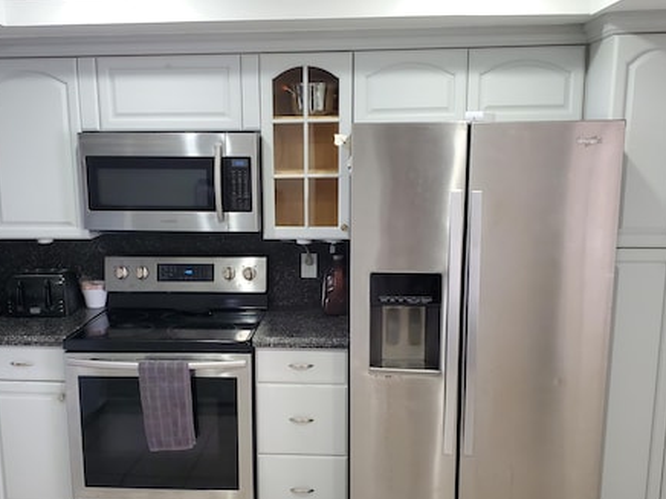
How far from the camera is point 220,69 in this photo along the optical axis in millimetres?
2816

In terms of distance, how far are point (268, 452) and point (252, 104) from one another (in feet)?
4.62

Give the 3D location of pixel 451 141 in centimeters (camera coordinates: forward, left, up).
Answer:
(229, -39, 35)

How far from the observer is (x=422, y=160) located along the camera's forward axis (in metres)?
2.30

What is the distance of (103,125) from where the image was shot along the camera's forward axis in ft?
9.36

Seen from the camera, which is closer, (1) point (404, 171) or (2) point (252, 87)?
(1) point (404, 171)

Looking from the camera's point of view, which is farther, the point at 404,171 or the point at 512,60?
the point at 512,60

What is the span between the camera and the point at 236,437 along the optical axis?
8.69 feet

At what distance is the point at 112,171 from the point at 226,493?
1391mm

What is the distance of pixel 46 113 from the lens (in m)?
2.84

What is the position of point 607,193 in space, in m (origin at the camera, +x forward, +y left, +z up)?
(2.30, -0.89, 0.18)

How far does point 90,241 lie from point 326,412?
1.39 metres

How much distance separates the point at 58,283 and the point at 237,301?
79 centimetres

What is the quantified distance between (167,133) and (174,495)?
1.46m

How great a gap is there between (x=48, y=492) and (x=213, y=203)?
54.4 inches

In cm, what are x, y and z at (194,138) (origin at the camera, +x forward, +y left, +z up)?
(277, 56, 45)

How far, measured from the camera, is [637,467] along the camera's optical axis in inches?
104

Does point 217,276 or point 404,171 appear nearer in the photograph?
point 404,171

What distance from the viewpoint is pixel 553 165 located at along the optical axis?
2287mm

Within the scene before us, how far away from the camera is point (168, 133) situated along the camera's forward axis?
2791 millimetres

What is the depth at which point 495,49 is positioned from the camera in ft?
9.08
